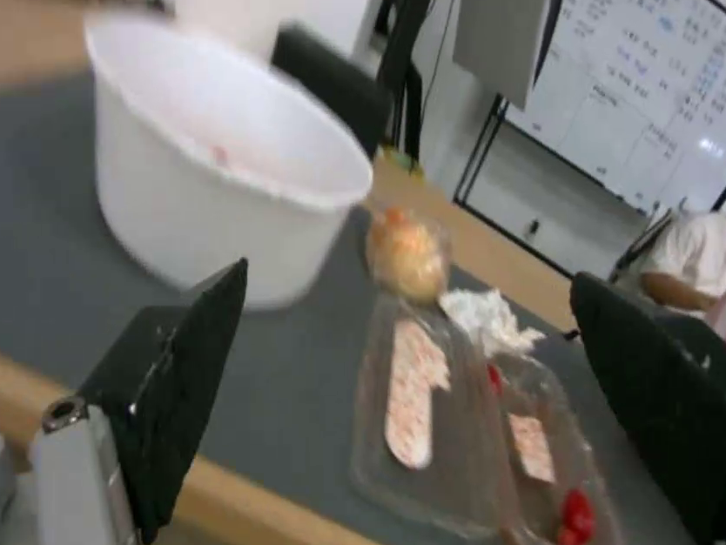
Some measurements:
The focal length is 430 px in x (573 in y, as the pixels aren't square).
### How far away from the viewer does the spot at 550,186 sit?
3019 mm.

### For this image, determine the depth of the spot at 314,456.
267 mm.

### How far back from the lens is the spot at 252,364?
295 mm.

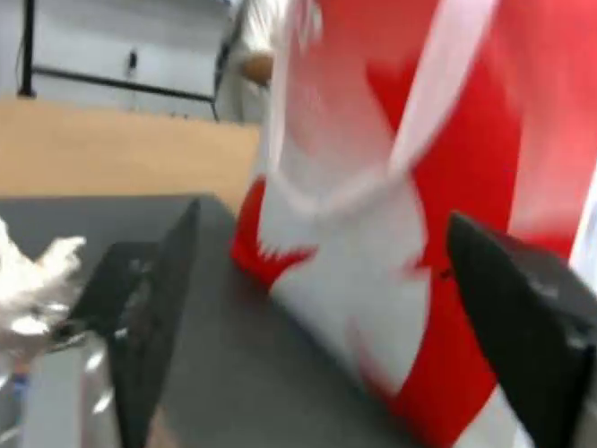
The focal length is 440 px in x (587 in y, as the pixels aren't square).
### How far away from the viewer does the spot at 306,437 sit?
291 mm.

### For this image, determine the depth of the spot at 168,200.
491 mm.

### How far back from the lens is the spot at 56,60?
2598 mm.

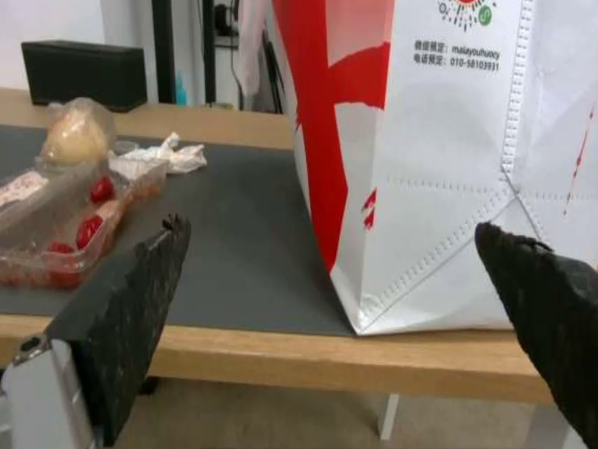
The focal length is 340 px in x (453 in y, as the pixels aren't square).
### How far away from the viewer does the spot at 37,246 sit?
333 mm.

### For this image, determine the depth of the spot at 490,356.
266 mm.

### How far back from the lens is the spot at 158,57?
975 mm.

